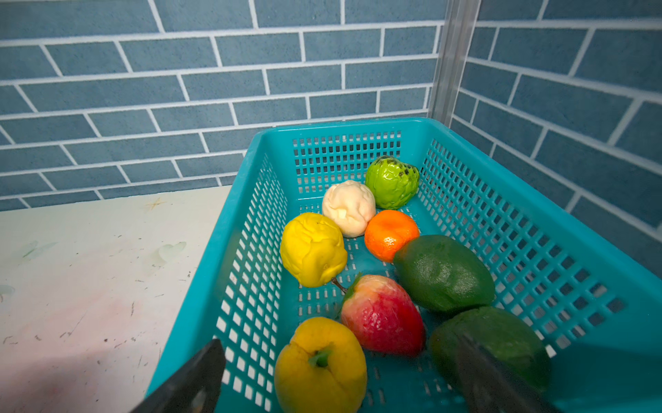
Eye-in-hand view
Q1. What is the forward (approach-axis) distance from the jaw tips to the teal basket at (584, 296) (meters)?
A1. Close to 0.052 meters.

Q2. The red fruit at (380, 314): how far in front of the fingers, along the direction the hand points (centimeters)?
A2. 6.8 centimeters or so.

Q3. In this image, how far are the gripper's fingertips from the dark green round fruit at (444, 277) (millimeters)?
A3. Estimated at 139 millimeters.

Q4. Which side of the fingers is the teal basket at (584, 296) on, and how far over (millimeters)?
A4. Should be 166 millimeters right.

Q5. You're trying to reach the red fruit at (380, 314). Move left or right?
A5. I'd say right.

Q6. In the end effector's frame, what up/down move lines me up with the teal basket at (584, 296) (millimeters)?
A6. It's 26 millimeters down in the gripper's frame.

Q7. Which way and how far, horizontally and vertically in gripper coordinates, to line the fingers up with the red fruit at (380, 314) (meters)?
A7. Move the gripper 0.036 meters right and 0.059 meters down.

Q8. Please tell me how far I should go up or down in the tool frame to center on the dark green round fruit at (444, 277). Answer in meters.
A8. You'd move 0.045 meters down.

